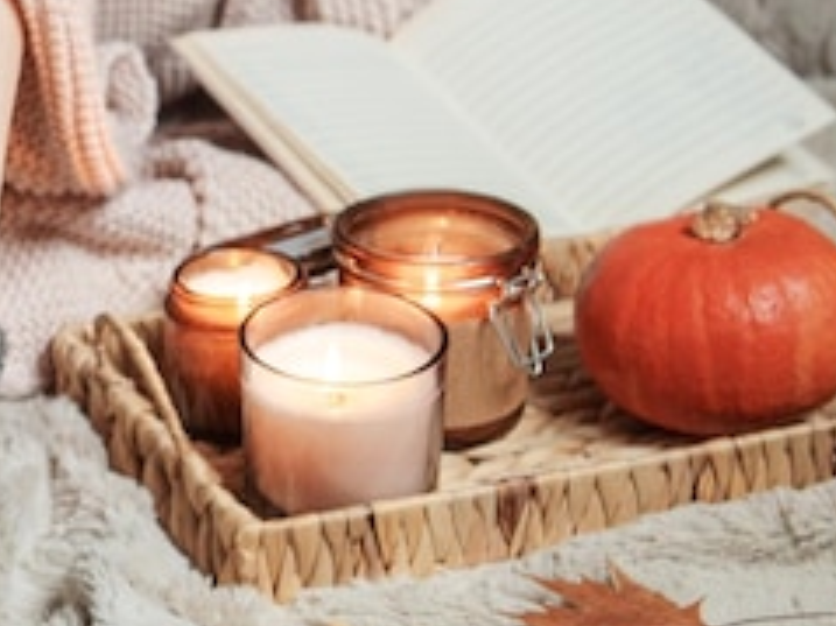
1. Between the orange pumpkin at pixel <722, 316> and the open book at pixel <529, 92>, what's the distance (metres)? Reply in plain English.
I get 0.33 meters.
2. Which is more close to camera, the wooden tray at pixel <477, 484> or the open book at pixel <529, 92>? Reply in plain English.
The wooden tray.
